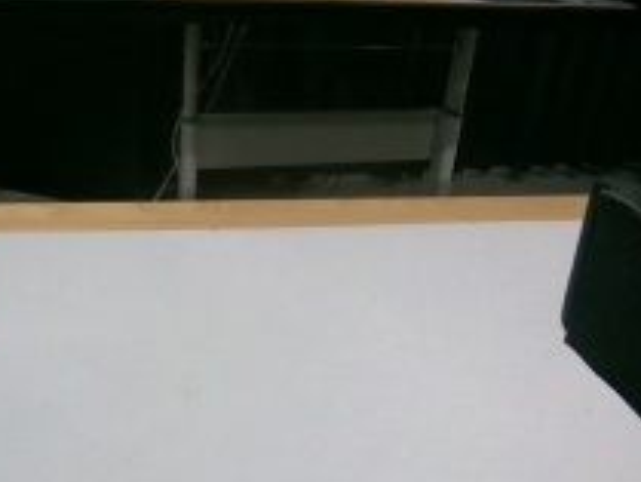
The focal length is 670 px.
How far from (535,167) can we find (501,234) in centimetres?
237.8

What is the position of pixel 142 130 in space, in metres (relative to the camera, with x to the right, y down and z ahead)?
(-0.563, -0.350, 2.049)

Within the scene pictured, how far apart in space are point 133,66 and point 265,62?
0.456 m

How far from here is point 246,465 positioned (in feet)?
0.916

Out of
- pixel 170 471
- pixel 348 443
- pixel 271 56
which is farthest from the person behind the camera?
pixel 271 56

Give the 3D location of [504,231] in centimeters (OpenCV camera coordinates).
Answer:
(14.0, -0.7, 54.4)

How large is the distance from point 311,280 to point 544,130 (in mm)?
2495

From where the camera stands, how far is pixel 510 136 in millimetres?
2709

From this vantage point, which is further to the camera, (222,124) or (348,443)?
(222,124)

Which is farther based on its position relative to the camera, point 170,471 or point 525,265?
point 525,265

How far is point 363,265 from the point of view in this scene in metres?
0.460

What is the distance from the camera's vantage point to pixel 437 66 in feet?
7.805

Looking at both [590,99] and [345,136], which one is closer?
[345,136]

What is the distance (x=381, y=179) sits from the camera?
2.493 metres

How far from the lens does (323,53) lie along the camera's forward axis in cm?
224.4

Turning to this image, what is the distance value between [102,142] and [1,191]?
364 millimetres

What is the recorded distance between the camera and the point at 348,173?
2.506 metres

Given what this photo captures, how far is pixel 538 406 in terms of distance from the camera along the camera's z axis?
0.342 metres

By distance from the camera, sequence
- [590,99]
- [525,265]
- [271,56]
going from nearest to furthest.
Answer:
[525,265] < [271,56] < [590,99]

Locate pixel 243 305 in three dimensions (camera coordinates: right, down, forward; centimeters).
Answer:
(-4.6, 3.8, 39.4)

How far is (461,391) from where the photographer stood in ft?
1.133

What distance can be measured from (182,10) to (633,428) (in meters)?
0.895

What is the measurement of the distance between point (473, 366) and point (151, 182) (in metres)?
1.890
